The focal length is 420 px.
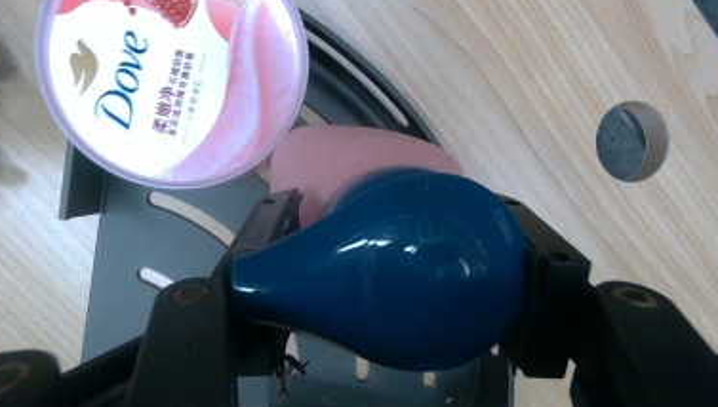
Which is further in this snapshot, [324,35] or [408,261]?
[324,35]

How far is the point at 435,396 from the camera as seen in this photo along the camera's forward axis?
24.6cm

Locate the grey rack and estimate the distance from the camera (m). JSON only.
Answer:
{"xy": [120, 253], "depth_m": 0.214}

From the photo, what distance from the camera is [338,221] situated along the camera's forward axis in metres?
0.079

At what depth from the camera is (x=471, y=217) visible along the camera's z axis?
0.079 metres

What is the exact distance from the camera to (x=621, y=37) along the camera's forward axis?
25.7cm

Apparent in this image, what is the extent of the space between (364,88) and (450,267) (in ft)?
0.544

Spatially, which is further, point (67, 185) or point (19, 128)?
point (19, 128)

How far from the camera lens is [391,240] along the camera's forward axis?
75mm

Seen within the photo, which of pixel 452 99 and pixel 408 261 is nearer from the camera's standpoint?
pixel 408 261

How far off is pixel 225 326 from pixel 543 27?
0.258m

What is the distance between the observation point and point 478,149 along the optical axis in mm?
245

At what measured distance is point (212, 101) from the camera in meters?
0.151

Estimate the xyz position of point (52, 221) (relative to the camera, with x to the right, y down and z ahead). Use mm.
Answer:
(-160, 9, 209)

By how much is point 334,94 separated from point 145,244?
0.130 m

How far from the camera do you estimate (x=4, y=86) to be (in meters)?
0.203

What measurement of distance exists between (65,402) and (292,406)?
7.67 inches

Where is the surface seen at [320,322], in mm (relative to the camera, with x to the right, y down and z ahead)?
(-7, 22, 76)
